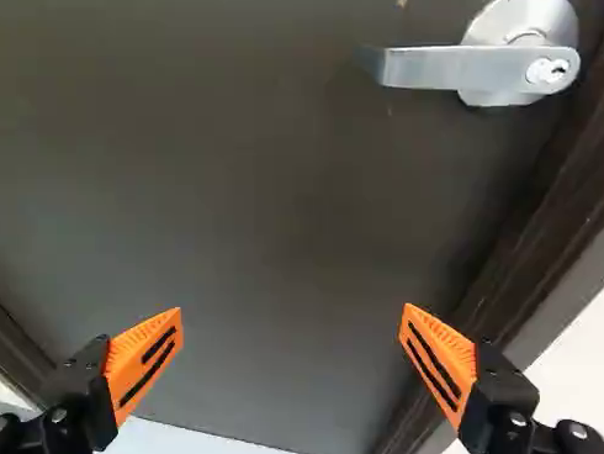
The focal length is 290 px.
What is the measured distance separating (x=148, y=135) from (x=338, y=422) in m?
0.687

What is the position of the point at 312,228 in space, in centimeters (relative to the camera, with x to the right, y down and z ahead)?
(1.2, 0.4, 37.1)

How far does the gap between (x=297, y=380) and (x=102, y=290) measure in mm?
409

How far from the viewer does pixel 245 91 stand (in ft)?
0.967

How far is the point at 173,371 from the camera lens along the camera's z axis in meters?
0.635

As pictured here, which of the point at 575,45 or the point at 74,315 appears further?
the point at 74,315

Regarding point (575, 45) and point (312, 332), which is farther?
point (312, 332)

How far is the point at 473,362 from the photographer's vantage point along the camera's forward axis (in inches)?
5.02

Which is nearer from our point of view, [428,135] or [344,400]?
[428,135]

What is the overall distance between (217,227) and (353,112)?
0.219 metres

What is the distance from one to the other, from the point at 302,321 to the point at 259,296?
0.272ft

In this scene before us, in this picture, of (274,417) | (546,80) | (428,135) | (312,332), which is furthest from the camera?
(274,417)

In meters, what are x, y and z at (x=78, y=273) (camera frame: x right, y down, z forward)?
(-0.394, 0.082, 0.489)

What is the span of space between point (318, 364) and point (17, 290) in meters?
0.618

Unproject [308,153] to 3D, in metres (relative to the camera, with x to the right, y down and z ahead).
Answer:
(0.006, -0.076, 0.319)

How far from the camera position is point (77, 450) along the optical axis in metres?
0.084

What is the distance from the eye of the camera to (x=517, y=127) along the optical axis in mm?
279

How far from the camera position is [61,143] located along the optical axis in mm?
355

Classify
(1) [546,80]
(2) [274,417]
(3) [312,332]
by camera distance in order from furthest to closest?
(2) [274,417], (3) [312,332], (1) [546,80]

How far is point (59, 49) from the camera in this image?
297mm

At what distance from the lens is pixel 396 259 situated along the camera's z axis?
1.242 feet

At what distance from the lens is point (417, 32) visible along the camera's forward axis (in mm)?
253

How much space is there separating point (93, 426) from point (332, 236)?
0.302 metres
